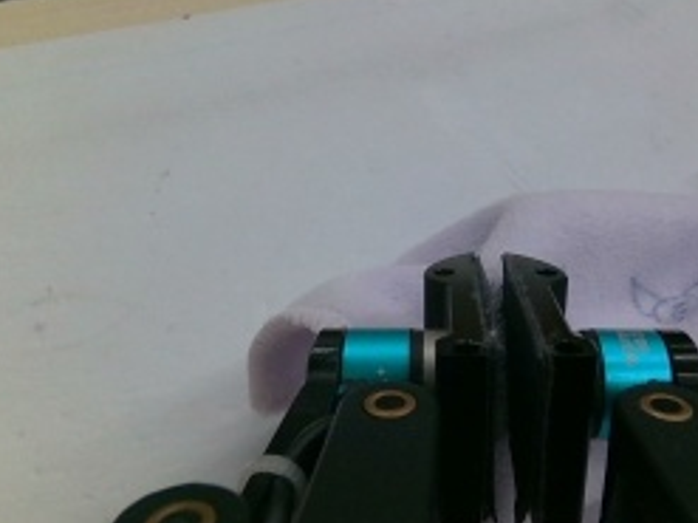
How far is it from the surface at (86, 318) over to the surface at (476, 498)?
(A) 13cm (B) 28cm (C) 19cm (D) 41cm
(A)

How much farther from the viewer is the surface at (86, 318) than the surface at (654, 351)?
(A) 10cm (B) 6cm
(A)

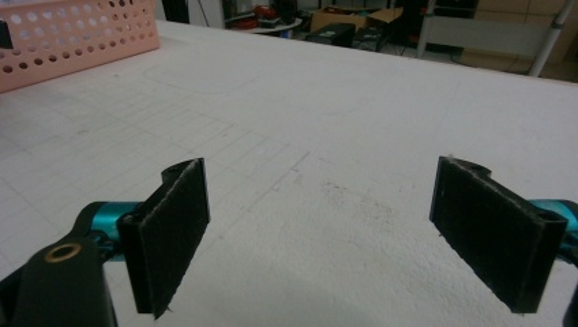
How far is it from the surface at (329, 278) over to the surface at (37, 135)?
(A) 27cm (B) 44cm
(A)

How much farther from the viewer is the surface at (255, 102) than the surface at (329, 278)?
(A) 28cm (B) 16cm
(B)

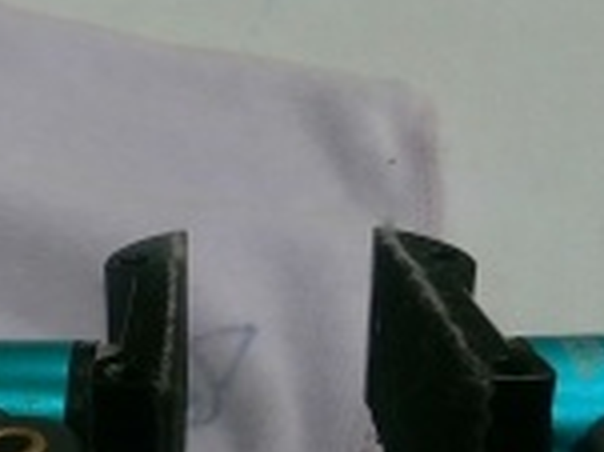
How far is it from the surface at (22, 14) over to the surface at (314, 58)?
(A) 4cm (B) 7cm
(B)

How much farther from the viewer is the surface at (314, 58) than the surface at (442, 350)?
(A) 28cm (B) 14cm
(B)

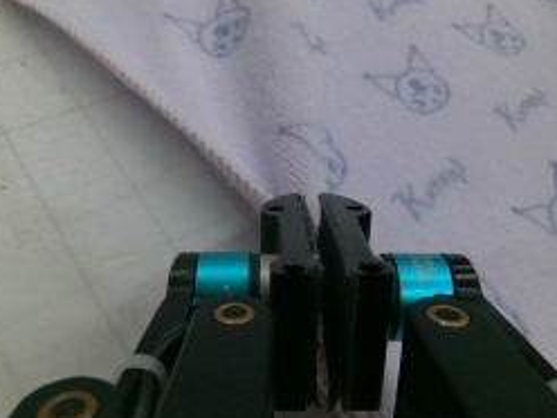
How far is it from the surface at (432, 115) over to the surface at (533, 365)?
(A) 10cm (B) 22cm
(A)

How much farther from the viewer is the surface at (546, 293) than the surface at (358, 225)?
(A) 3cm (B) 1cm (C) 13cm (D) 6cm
(A)

